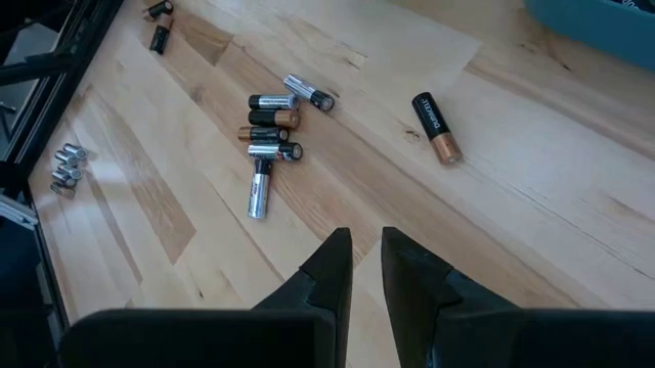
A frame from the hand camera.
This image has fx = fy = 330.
Q: In the unaltered camera image, is the black-and-copper battery at (433,122) to the right or left of the gripper?
A: Right.
Q: If the black-and-copper battery at (433,122) were knocked straight sideways toward the farther of the photo's left and right edges, which edge would it head for, left or right?
A: Left.
